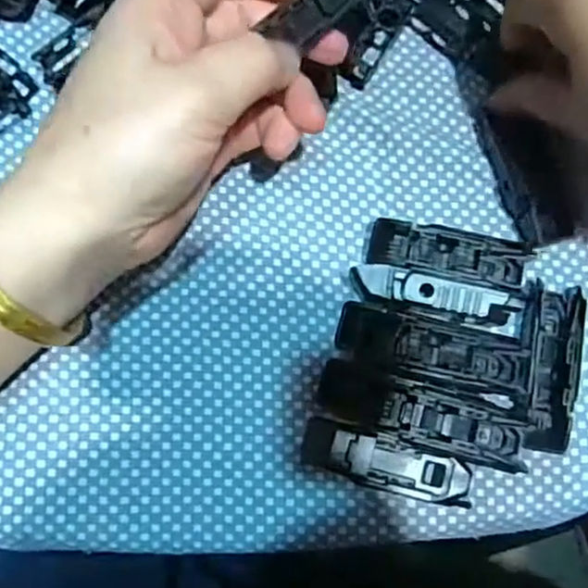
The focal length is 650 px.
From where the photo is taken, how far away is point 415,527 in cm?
25.1

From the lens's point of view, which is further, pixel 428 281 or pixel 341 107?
pixel 341 107

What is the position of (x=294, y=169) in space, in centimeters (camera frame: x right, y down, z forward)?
(0.2, -5.2, 27.7)

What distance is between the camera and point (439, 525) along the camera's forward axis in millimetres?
251

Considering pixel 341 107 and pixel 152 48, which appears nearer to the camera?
pixel 152 48

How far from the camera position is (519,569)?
0.442 metres

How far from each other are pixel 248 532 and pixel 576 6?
218 millimetres

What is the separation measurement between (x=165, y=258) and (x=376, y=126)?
0.340 ft

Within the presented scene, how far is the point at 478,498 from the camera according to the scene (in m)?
0.250

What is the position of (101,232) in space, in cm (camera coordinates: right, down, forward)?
(-5.5, -1.8, 20.0)

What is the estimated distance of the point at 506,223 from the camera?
0.268 meters

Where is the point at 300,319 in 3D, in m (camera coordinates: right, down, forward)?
(0.004, 0.010, 0.267)

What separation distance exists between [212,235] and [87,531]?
0.124 meters

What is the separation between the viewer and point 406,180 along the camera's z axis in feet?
0.898

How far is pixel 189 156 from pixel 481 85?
5.77 inches

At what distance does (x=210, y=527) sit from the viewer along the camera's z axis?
256mm

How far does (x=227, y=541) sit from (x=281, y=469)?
3.3 centimetres

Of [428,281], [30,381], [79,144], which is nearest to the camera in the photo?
[79,144]

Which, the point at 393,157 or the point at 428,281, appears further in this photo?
the point at 393,157

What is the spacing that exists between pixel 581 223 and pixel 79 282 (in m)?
0.198

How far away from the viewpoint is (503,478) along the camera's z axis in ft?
0.821

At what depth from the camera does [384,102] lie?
0.281 meters

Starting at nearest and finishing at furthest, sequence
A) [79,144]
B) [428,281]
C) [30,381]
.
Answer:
1. [79,144]
2. [428,281]
3. [30,381]
